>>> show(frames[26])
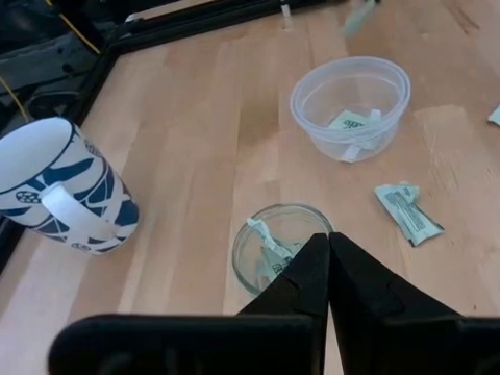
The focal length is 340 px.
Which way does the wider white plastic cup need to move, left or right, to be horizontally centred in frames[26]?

left

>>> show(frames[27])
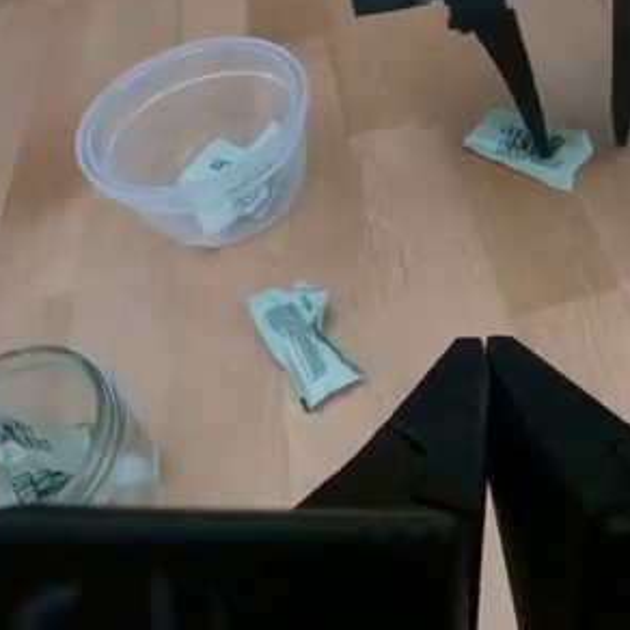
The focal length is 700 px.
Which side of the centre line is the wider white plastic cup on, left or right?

left

